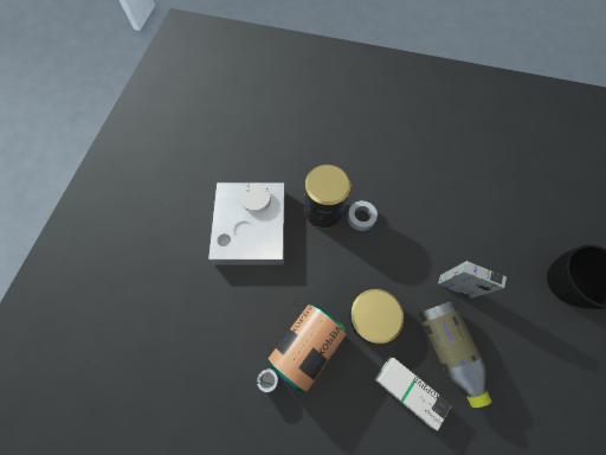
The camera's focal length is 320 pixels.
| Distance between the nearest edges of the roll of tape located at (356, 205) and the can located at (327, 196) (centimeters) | 1.0 |
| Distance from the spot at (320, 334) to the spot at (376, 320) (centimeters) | 10.4 |
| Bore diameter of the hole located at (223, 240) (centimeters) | 2.4 |
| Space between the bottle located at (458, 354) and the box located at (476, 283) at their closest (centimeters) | 2.8 |
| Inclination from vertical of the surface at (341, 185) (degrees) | 89 |
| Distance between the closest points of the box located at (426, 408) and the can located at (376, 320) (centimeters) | 2.4 |
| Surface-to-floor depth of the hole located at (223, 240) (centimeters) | 2.1 |
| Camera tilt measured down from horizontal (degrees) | 69 |
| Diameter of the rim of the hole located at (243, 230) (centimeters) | 3.4 |
